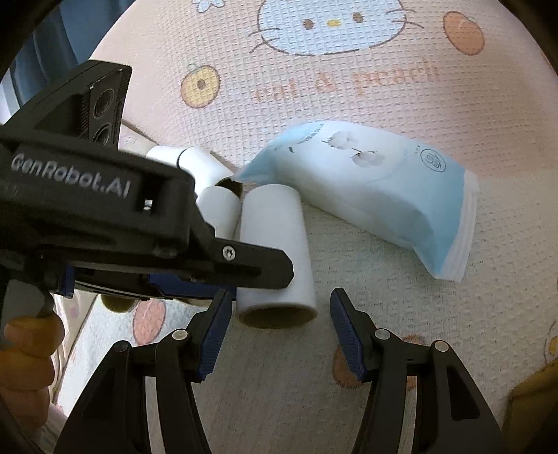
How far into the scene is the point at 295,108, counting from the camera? 20.5cm.
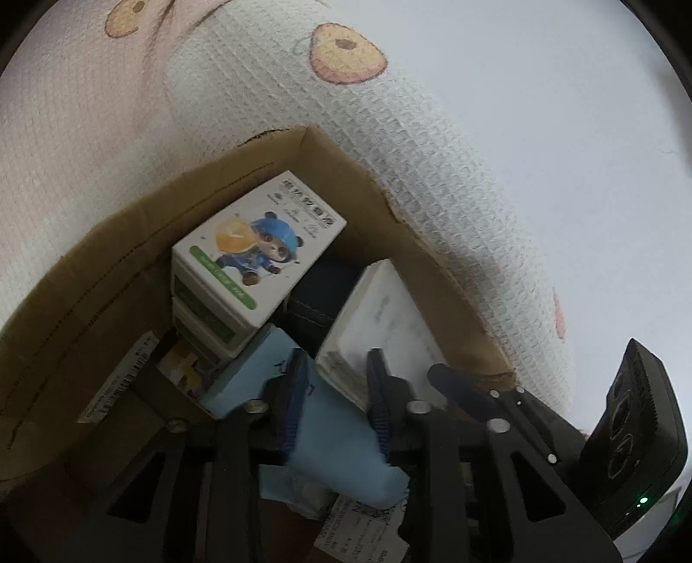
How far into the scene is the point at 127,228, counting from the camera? 6.7cm.
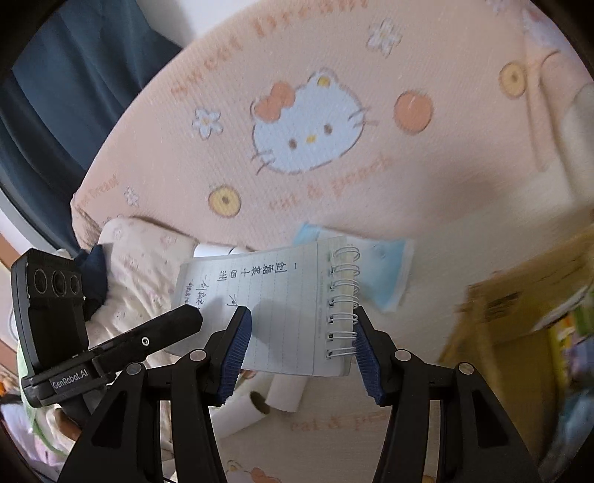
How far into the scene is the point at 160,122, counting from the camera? 29.6cm.
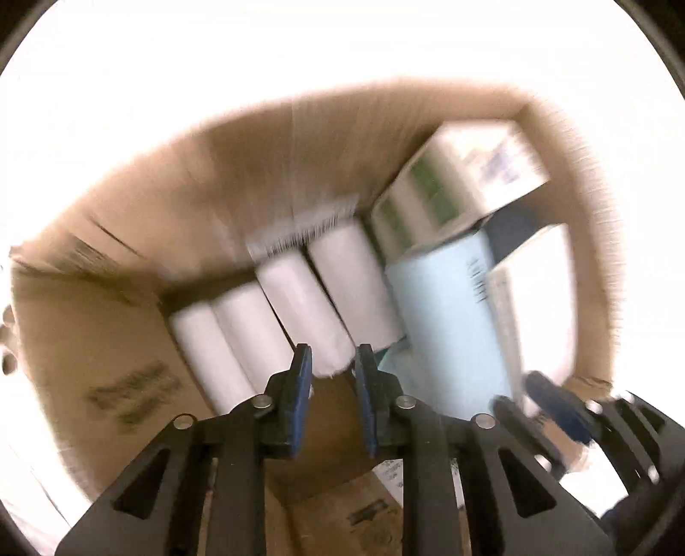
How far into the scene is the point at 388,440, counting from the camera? 6.2cm.
